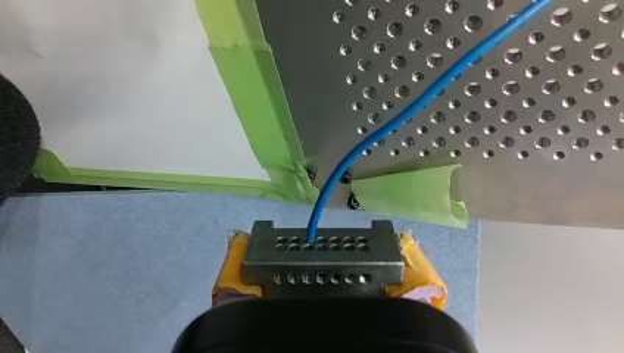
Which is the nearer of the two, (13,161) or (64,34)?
(64,34)

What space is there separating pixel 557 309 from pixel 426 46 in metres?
0.318

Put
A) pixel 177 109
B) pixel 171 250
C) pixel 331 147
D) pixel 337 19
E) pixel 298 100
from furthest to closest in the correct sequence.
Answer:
pixel 171 250, pixel 177 109, pixel 331 147, pixel 298 100, pixel 337 19

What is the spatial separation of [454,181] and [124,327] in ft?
1.536

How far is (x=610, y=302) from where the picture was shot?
1.293ft

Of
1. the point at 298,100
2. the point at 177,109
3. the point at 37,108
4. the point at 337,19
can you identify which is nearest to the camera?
the point at 337,19

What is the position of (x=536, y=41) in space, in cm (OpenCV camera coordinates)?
(11.4, -7.5, 22.8)

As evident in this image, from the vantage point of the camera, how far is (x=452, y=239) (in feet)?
1.346

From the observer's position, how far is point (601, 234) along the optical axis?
13.48 inches

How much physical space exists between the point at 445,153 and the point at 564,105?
0.075 meters

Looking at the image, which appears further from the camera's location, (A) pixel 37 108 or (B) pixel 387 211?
(A) pixel 37 108

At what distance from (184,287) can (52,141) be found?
0.209 meters

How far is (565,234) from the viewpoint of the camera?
1.169 feet

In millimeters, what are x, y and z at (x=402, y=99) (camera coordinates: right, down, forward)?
(55, -56, 275)

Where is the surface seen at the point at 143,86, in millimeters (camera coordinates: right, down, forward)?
(-130, -78, 339)

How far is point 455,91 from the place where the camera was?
0.262 m

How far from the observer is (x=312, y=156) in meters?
0.338

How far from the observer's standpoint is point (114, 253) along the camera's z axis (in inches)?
19.96

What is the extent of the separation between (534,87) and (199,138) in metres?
0.248

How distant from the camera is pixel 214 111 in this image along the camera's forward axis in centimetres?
33.5

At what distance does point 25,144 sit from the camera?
427mm

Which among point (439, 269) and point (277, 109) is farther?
point (439, 269)

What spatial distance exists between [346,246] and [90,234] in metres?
0.462
